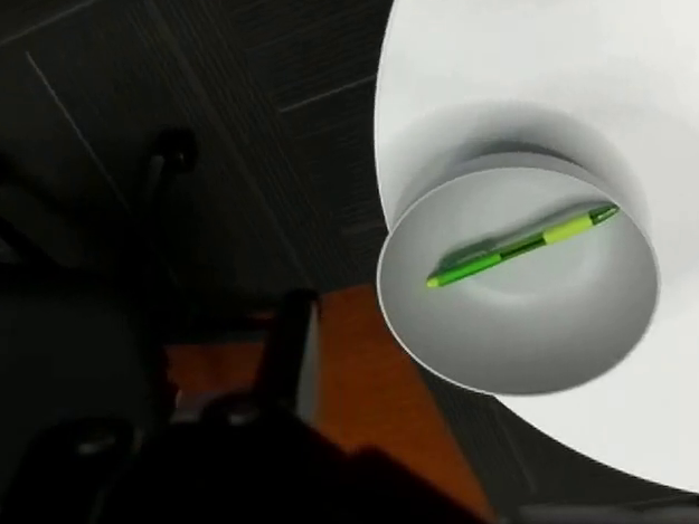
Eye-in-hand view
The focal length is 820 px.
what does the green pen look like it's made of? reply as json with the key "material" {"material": "plastic"}
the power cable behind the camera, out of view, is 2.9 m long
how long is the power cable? 2.9 m
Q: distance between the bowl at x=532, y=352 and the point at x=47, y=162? 1.18 metres
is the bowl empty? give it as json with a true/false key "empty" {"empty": false}
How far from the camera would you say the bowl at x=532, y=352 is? 0.54 metres
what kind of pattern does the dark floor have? thin streaky lines
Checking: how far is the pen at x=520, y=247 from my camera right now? 0.53 metres
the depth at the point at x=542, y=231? 0.51 metres
